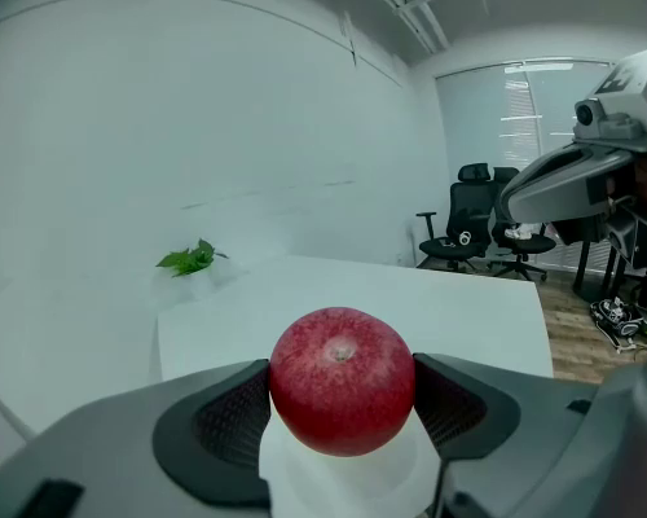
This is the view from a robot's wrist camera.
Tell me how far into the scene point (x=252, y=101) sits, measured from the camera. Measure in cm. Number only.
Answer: 71.8
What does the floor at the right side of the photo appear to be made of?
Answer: Wood or wood-look planks
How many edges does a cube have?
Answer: A cube has 12 edges.
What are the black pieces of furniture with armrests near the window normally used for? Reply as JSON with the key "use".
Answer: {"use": "sitting"}
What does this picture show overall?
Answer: A gripper holds a round red fruit in front of a white table, with a green plant, office chairs and robotic equipment in the background.
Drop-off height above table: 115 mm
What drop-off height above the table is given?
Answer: The given drop-off height is 115 mm above the table.
